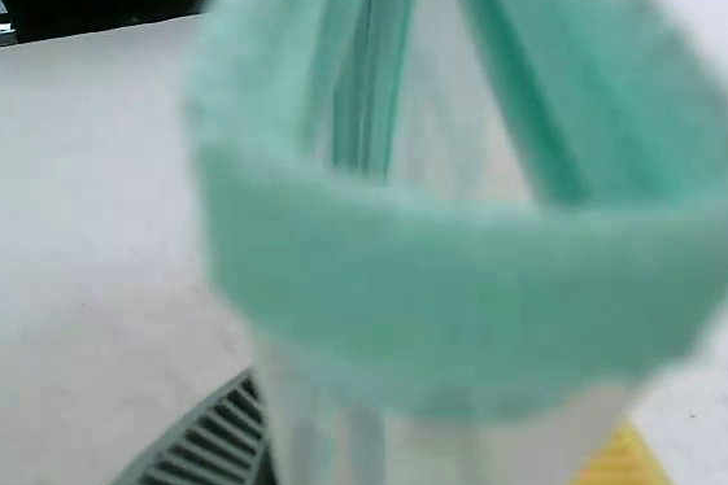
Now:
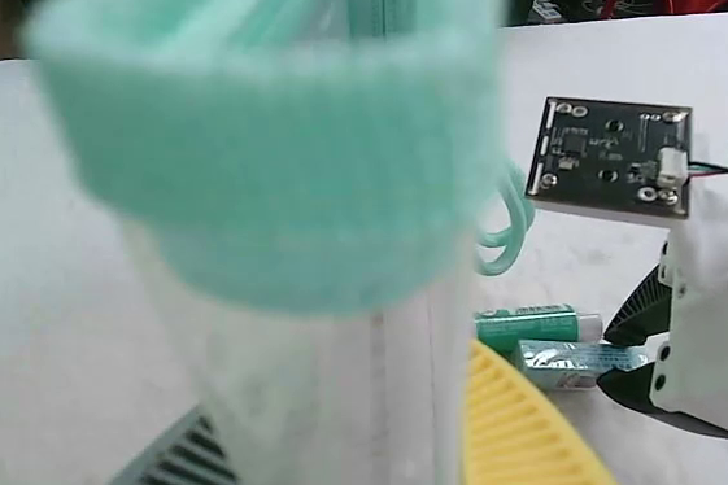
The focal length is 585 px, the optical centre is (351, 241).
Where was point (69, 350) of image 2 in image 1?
out of view
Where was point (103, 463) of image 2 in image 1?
[20, 474]
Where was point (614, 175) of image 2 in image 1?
moved
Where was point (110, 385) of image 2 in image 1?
[19, 395]
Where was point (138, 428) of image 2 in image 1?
[53, 433]
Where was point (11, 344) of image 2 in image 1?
out of view
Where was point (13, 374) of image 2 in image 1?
out of view
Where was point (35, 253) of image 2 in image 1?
out of view
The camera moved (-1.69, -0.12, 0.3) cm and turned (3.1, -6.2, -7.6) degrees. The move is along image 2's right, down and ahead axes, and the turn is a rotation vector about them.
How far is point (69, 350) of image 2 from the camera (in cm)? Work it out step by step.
Same point in image 1: out of view, so can't triangulate
Depth by eye ≈ 27.6 cm
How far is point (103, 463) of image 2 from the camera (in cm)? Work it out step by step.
Same point in image 1: (20, 474)
Lens distortion: small
Corrected for the turn = (20, 474) rotated by (-3.1, 6.2, 7.6) degrees = (65, 457)
Shift in x = 65 - 103 = -38 px
Pixels from centre = 65 - 351 = -286 px
Depth = (focal length × move right - pixels from centre × move ahead) / shift = (585 × (-1.69) - (-286) × 0.3) / (-38) = (-988.65 - (-85.8)) / (-38) = -902.85 / (-38) = 23.8 cm
